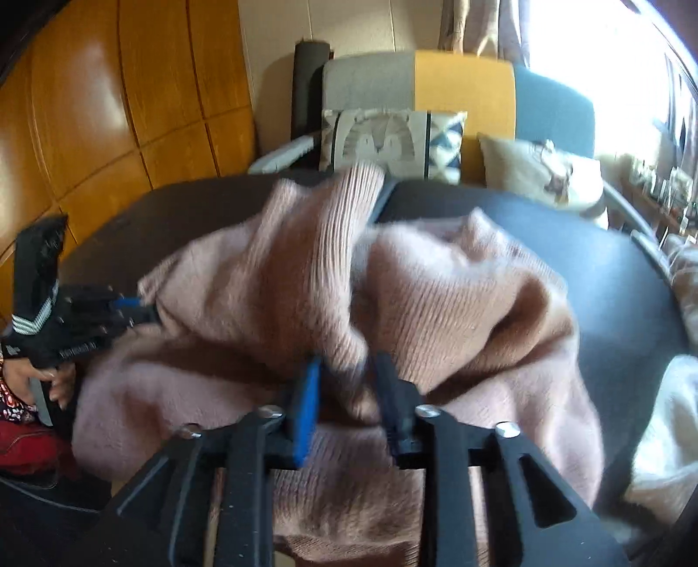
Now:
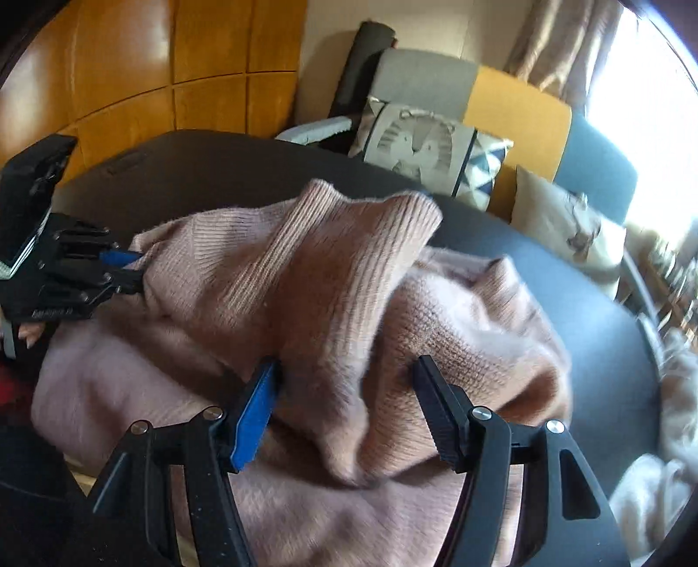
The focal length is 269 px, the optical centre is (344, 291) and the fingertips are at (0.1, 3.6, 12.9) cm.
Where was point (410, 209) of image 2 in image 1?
[353, 173]
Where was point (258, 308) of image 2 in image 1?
[253, 293]
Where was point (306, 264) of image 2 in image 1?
[283, 246]
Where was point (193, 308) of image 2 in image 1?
[202, 310]
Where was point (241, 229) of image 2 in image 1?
[230, 242]
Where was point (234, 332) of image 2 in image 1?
[238, 318]
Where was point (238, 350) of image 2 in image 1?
[244, 331]
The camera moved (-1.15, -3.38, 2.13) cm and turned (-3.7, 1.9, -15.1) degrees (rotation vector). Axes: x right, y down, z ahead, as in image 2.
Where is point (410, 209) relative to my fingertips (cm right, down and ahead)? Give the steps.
Match in image 1: (353, 173)
Lens distortion: too large to triangulate
Estimated depth: about 11.4 cm
Right of the camera: about 2.9 cm
Down from the camera: about -3.7 cm
From the fingertips = (right, down, depth) - fingertips = (2.9, -3.7, 11.4) - (0.1, 3.6, 12.9) = (2.8, -7.3, -1.5) cm
Between the fingers? no
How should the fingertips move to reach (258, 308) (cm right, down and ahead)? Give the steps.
Match in image 1: (253, 293)
Lens distortion: small
Without the rotation = (253, 293) rotated by (3.7, -1.9, 15.1) degrees = (248, 250)
Parallax in y = 250 - 308 = -58 px
Pixels from centre = 250 - 291 = -41 px
Depth = (focal length * move down - pixels from centre * move ahead) / parallax = (269 * (-3.38) - (-41) * 2.13) / (-58) = (-909.22 - (-87.33)) / (-58) = -821.89 / (-58) = 14.2 cm
Right of the camera: about -4.7 cm
Down from the camera: about 0.9 cm
From the fingertips = (right, down, depth) - fingertips = (-4.7, 0.9, 14.2) - (0.1, 3.6, 12.9) = (-4.8, -2.7, 1.3) cm
Between the fingers? no
